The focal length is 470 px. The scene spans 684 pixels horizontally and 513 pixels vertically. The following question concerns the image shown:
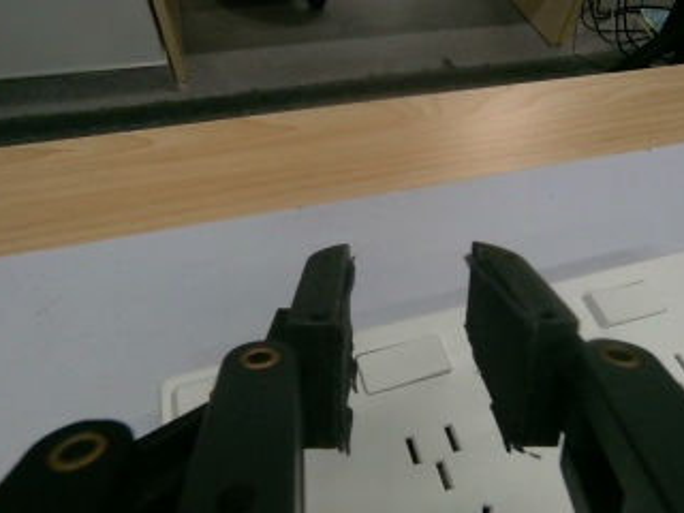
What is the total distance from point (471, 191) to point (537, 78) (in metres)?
1.436

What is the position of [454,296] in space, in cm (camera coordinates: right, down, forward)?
(4.8, 1.7, 19.8)

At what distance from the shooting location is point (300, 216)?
0.221m

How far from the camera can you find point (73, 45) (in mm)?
1228

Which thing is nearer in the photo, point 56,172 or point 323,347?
point 323,347

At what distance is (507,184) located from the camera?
237 millimetres

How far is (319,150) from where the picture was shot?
281 millimetres

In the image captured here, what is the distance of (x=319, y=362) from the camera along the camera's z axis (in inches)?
3.02

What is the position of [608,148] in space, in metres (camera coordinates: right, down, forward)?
(0.173, -0.070, 0.293)

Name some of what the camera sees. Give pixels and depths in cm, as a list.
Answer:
- white plastic power strip (535,479): 13.3 cm

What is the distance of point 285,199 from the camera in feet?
0.846

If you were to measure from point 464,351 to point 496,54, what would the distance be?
5.268 ft

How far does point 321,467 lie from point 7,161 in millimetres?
251

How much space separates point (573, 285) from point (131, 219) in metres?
0.213

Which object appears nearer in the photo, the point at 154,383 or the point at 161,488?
the point at 161,488

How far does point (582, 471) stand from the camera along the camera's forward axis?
0.067 meters

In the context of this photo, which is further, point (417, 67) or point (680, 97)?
point (417, 67)

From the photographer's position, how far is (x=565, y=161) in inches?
11.19
